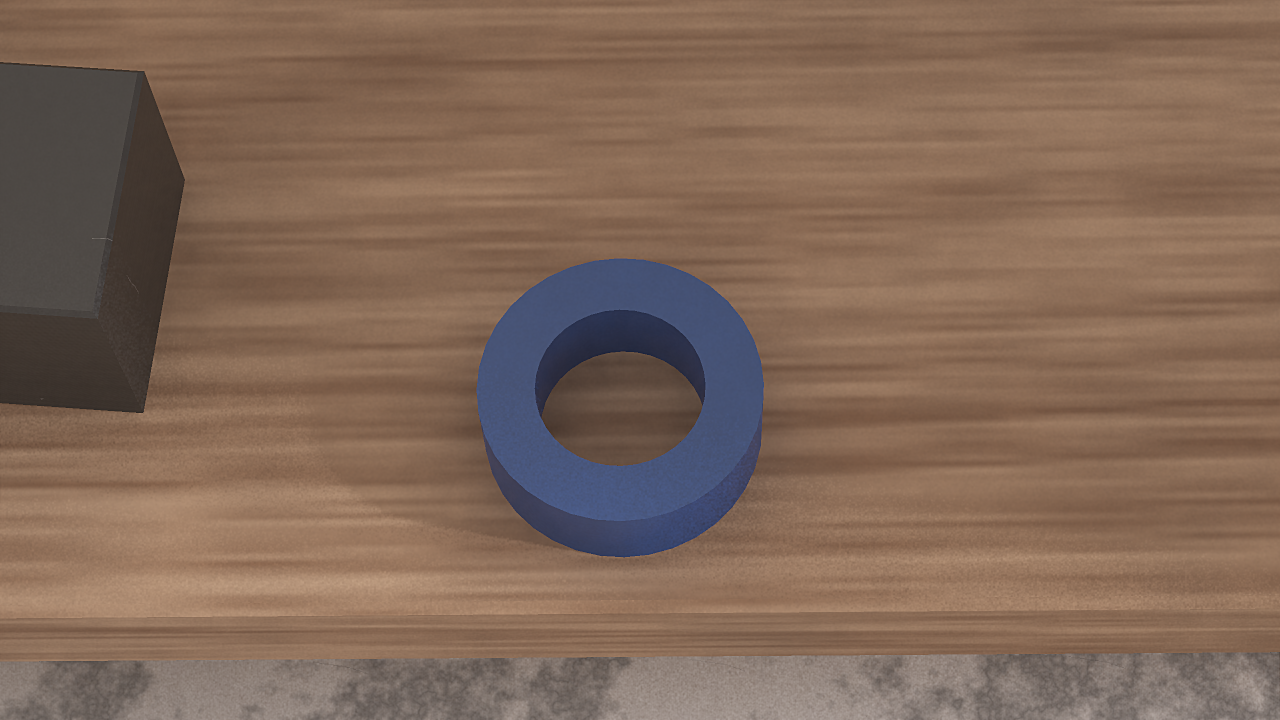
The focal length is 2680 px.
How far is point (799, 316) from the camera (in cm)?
52.8
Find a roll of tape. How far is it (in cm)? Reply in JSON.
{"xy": [601, 325], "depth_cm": 51.4}
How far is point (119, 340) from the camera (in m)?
0.500
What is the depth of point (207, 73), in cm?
55.5
